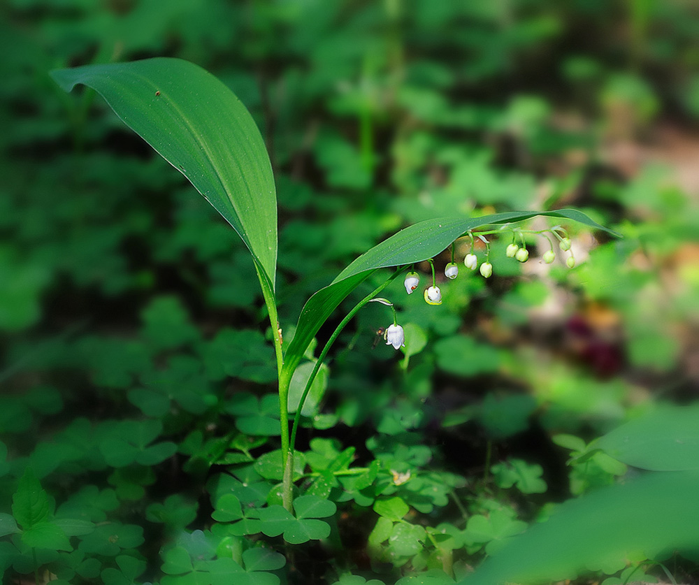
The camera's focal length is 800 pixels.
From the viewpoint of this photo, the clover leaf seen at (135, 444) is 370 mm away.
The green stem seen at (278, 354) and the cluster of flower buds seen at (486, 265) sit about 90 mm from each other.
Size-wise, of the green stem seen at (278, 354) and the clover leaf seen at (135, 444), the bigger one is the green stem.
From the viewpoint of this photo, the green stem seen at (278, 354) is 318 mm away.
